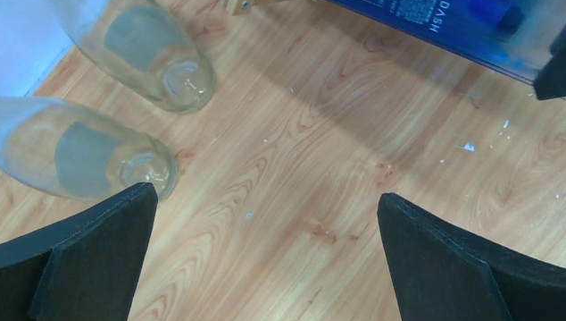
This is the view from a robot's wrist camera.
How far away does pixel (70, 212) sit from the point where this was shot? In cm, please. about 46.3 cm
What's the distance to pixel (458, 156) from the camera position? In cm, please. about 38.7 cm
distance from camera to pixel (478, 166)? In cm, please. about 38.2 cm
